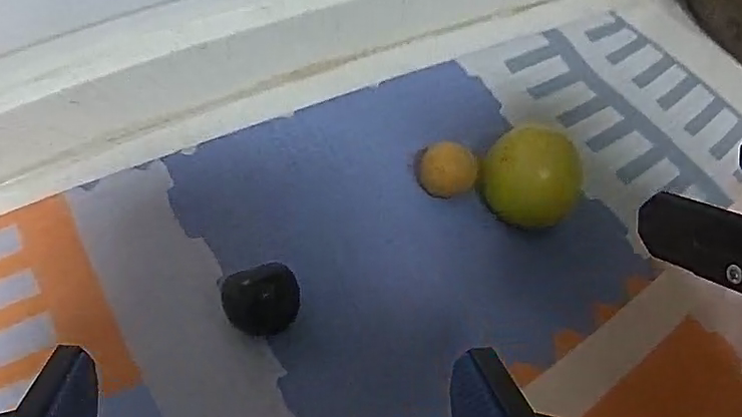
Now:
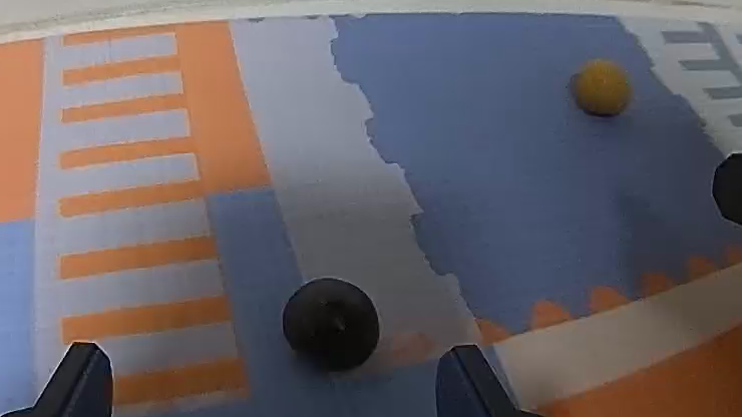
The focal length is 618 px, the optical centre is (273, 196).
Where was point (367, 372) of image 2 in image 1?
out of view
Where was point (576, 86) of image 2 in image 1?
[419, 172]
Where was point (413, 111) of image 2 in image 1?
[261, 255]
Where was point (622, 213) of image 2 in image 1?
[482, 307]
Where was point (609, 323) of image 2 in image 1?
out of view
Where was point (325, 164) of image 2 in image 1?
[187, 343]
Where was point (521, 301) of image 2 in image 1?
out of view
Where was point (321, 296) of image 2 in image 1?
out of view
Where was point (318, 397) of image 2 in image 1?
out of view
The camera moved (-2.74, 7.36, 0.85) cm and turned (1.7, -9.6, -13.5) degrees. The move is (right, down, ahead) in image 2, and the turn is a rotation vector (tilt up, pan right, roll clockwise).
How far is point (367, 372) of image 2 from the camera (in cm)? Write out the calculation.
In image 1: out of view, so can't triangulate
Depth by eye ≈ 17.7 cm
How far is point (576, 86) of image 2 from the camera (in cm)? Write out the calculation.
In image 1: (419, 172)
Lens distortion: too large to triangulate
Depth by eye ≈ 26.9 cm
